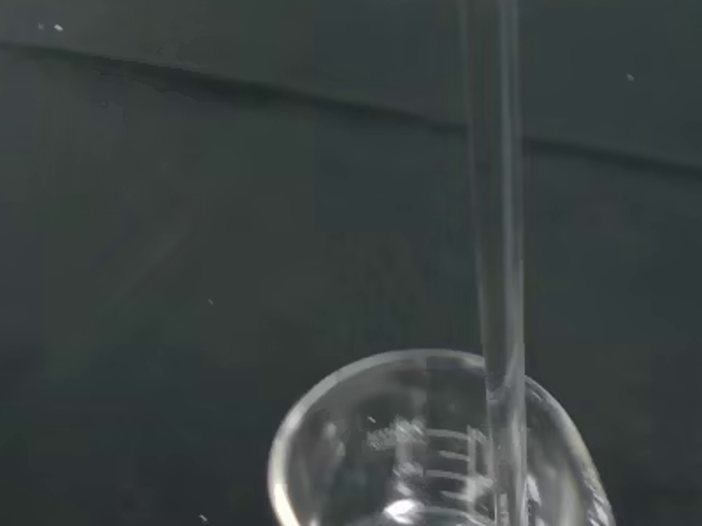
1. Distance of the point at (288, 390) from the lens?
37.7 centimeters or so.
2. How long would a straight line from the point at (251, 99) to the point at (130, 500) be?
About 23.5 centimeters apart.
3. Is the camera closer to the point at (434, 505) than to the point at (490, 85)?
Yes.
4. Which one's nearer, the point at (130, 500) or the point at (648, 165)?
It looks like the point at (130, 500) is nearer.
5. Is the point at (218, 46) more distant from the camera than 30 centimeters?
Yes.
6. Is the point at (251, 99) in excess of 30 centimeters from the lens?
Yes.
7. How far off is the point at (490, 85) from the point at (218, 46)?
roughly 14.7 centimeters
